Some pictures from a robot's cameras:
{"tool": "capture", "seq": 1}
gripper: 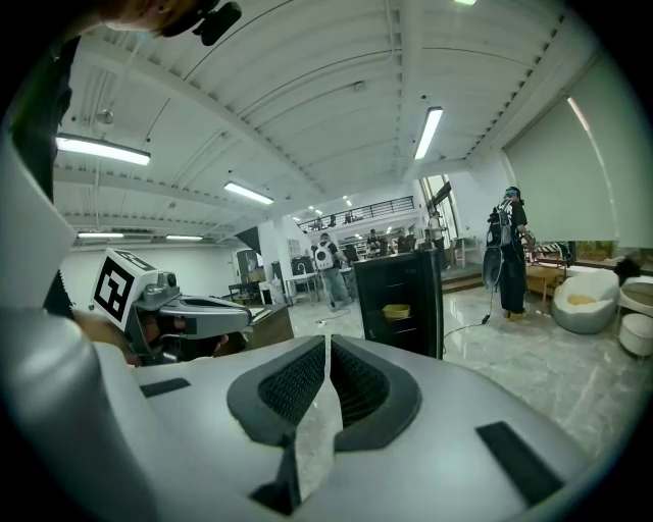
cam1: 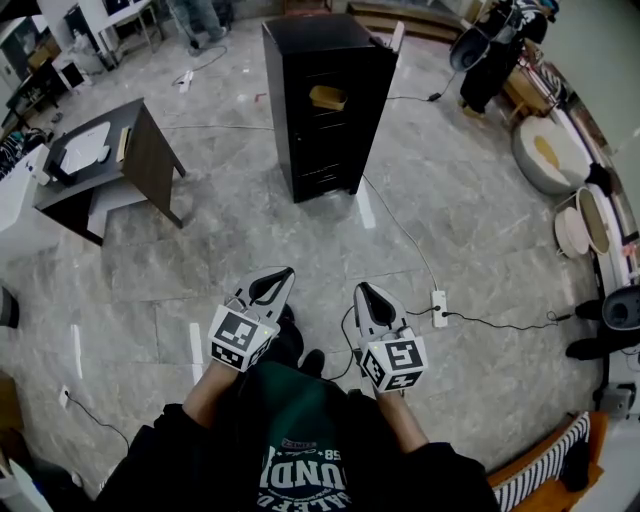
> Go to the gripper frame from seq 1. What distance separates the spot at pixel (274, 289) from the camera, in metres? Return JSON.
{"result_m": 4.21}
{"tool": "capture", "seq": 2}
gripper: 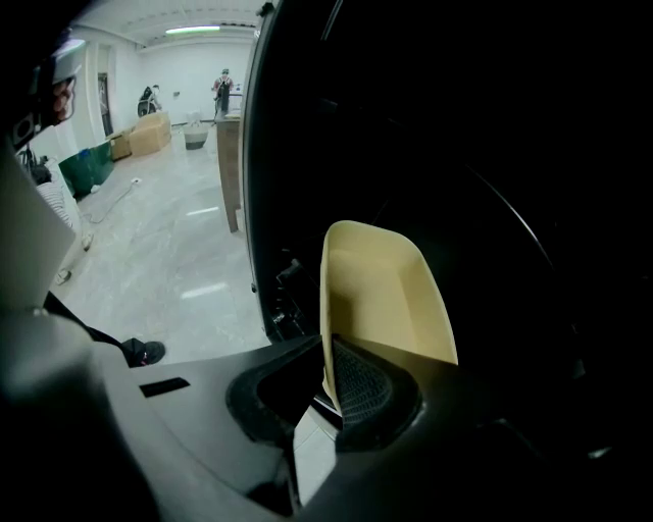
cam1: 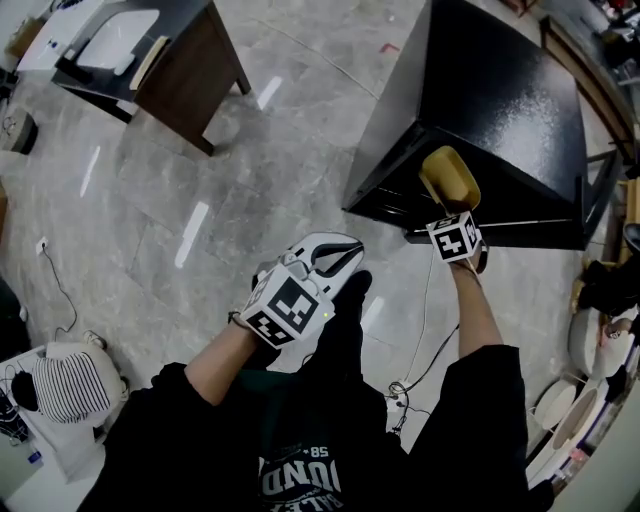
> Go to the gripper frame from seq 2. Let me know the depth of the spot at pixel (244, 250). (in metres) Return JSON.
{"result_m": 0.98}
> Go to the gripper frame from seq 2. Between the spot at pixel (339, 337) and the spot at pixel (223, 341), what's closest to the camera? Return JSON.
{"result": "spot at pixel (339, 337)"}
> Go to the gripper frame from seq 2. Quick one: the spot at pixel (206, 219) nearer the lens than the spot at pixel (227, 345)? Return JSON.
{"result": false}
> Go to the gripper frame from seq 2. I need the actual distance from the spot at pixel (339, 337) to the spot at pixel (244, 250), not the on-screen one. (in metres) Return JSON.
{"result_m": 1.06}
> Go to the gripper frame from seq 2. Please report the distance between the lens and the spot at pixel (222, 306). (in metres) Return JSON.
{"result_m": 0.73}
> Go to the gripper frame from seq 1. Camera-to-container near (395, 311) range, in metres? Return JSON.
{"result_m": 0.87}
